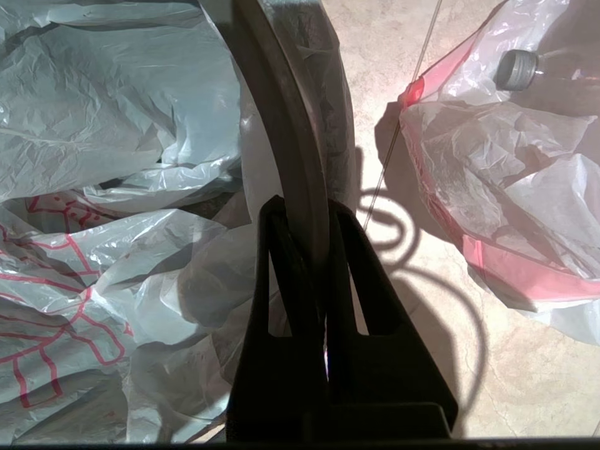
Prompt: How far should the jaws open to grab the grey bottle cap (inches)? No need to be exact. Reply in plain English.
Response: The real width of the grey bottle cap is roughly 1 inch.

